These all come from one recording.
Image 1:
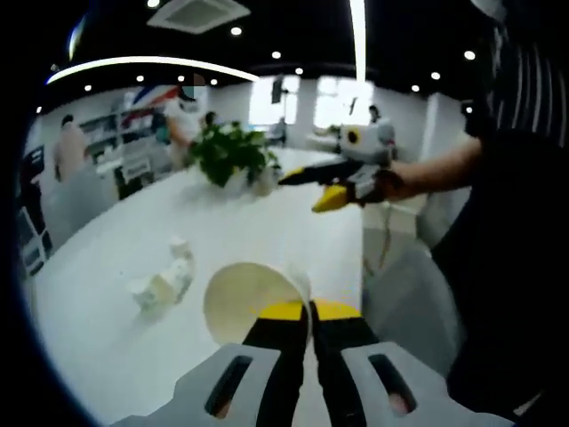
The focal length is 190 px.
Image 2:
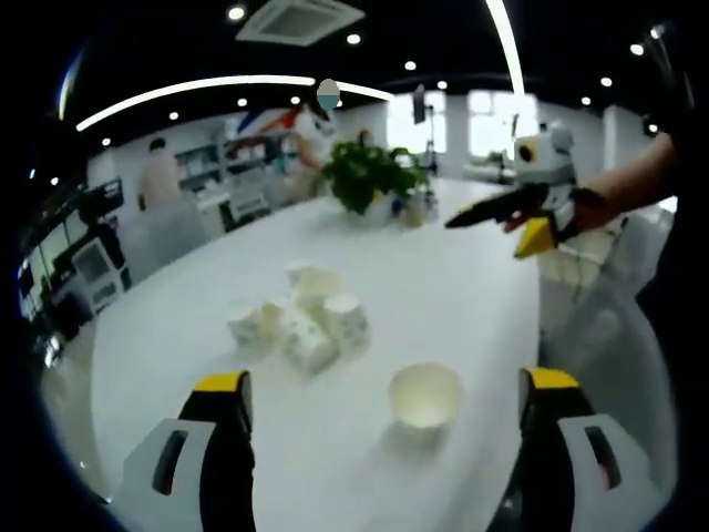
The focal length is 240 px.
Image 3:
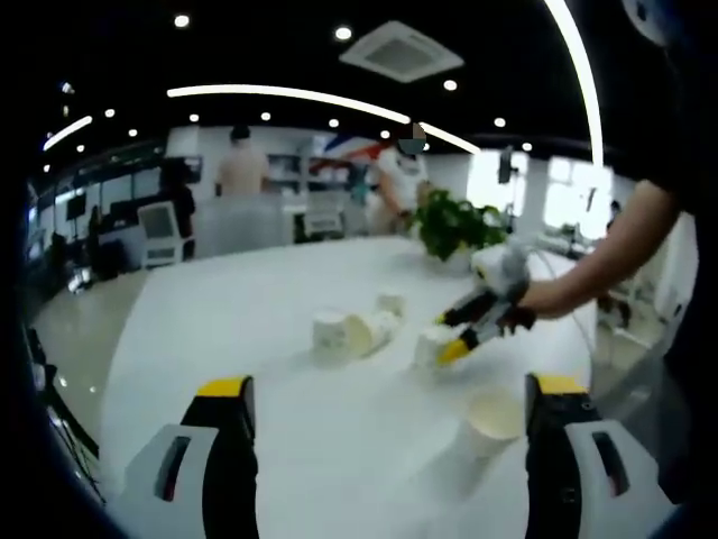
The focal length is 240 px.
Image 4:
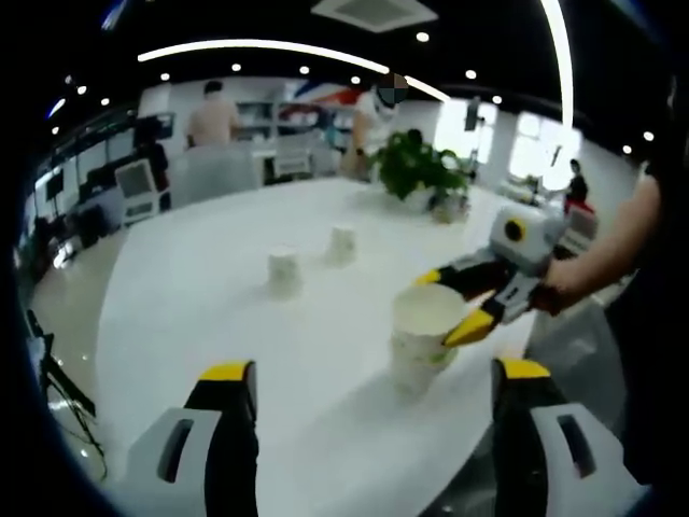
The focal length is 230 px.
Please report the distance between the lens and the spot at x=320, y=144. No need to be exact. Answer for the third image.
4.8 meters.

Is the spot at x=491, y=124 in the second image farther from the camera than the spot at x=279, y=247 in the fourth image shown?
Yep.

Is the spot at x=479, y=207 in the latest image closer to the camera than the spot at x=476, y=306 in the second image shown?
Nope.

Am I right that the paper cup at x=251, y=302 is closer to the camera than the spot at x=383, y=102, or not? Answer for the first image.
Yep.

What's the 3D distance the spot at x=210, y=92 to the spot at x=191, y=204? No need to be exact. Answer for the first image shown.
6.1 meters.

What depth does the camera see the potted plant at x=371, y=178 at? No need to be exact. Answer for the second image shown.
0.7 meters.

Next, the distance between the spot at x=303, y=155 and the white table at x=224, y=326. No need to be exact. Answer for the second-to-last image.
5.2 meters.

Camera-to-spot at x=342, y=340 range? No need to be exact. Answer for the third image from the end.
0.3 meters.

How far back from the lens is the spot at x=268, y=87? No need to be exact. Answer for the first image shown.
4.4 meters.

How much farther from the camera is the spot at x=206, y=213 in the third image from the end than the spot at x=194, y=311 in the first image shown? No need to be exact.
1.8 meters.

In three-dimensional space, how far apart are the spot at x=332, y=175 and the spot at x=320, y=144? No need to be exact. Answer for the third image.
0.8 meters.

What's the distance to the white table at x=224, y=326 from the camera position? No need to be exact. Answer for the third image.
0.4 meters.

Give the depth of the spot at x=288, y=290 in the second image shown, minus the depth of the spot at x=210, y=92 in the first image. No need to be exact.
-4.0 meters.

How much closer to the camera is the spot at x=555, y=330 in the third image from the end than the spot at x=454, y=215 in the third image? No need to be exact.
0.5 meters.

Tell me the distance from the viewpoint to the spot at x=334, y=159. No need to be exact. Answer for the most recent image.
2.5 meters.

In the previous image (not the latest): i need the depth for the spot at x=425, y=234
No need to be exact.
0.9 meters.

